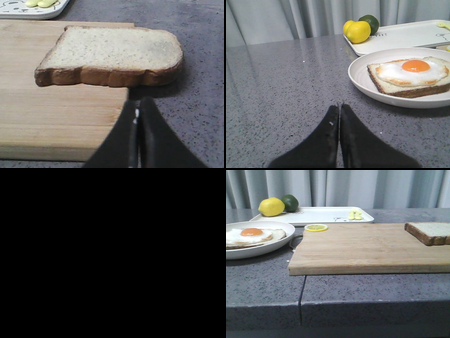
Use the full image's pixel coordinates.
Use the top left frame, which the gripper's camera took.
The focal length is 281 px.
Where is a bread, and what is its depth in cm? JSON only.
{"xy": [112, 55], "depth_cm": 28.5}
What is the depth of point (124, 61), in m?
0.273
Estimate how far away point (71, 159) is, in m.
0.202
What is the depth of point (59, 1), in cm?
54.2
